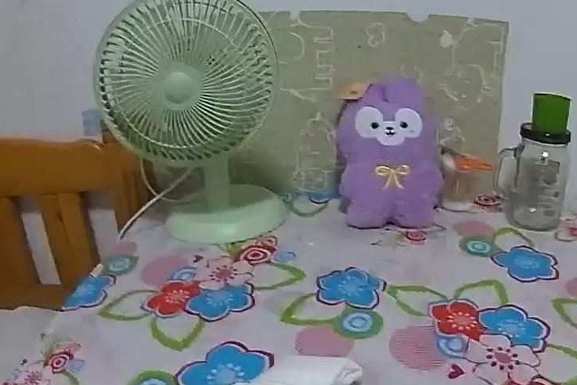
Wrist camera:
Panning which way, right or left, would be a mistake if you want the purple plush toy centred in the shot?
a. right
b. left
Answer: b
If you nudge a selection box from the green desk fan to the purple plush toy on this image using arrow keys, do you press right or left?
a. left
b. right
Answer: b
